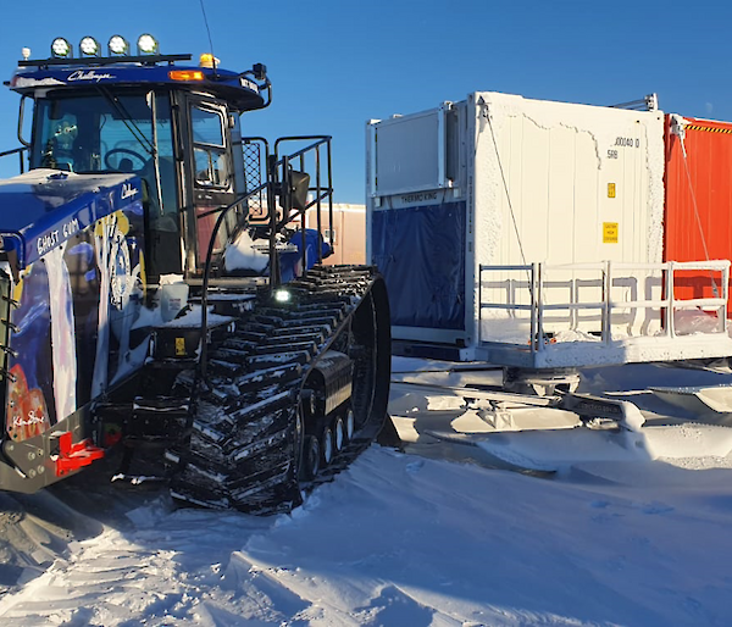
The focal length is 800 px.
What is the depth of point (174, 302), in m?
4.98
